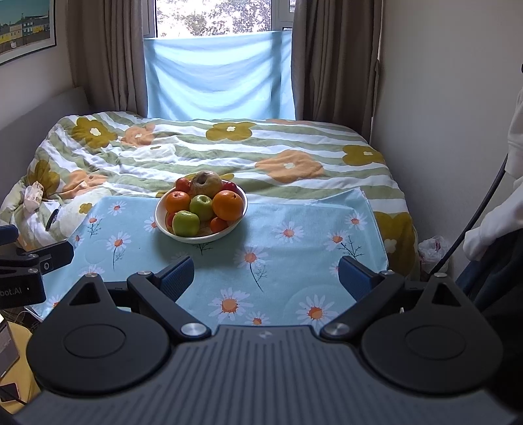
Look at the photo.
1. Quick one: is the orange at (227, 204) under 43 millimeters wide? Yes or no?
no
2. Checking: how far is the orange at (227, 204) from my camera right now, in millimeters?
The camera is 439 millimeters from the orange at (227, 204).
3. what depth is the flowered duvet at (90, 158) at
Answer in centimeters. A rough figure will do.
Its depth is about 106 centimeters.
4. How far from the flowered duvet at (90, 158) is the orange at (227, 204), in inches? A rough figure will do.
Around 43 inches.
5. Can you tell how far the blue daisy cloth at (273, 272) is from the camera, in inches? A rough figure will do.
Roughly 16 inches from the viewpoint.
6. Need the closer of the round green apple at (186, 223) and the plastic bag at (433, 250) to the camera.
That would be the round green apple.
